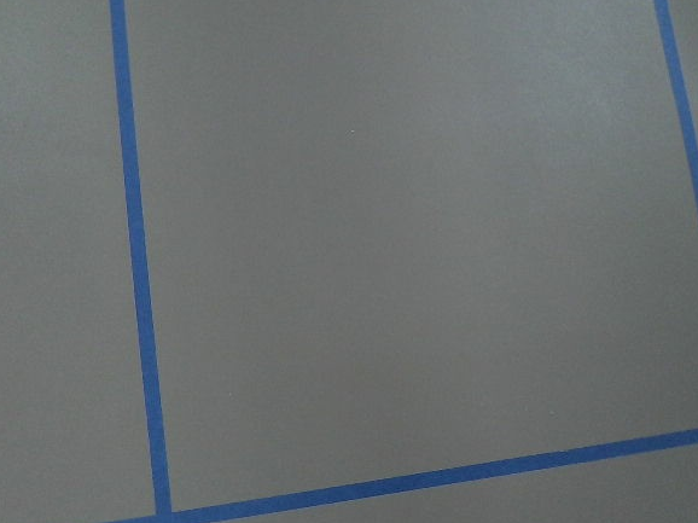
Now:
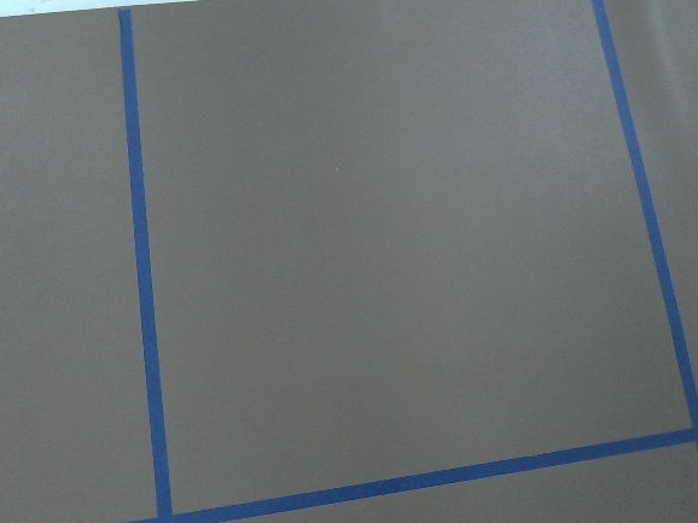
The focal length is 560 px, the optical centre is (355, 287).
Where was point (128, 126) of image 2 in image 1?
[118, 81]
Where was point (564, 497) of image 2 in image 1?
[596, 495]
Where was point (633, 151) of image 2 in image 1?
[683, 114]
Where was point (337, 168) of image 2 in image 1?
[352, 131]
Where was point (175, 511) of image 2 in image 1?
[175, 508]
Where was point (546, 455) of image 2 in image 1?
[578, 451]
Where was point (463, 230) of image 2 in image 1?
[492, 202]
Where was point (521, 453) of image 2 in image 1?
[551, 448]
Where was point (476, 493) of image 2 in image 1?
[501, 491]
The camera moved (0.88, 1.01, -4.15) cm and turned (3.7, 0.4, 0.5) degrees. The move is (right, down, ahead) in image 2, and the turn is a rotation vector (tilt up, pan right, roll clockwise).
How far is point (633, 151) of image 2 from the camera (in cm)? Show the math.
Same point in image 1: (683, 114)
Lens distortion: small
With the camera's turn undone = (683, 114) rotated by (-3.7, -0.4, -0.5) degrees = (671, 151)
Shift in x = 671 - 633 = 38 px
Pixels from centre = 671 - 355 = 316 px
Depth = (focal length * move right - pixels from centre * move ahead) / shift = (560 * 0.88 - 316 * (-4.15)) / 38 = (492.8 - (-1311.4)) / 38 = 1804.2 / 38 = 47.5 cm
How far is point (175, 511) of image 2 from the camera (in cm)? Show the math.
Same point in image 1: (175, 508)
Lens distortion: small
With the camera's turn undone = (175, 508) rotated by (-3.7, -0.4, -0.5) degrees = (168, 553)
Shift in y = 553 - 511 = 42 px
Pixels from centre = 553 - 287 = 266 px
Depth = (focal length * move down - pixels from centre * move ahead) / shift = (560 * 1.01 - 266 * (-4.15)) / 42 = (565.6 - (-1103.9)) / 42 = 1669.5 / 42 = 39.8 cm
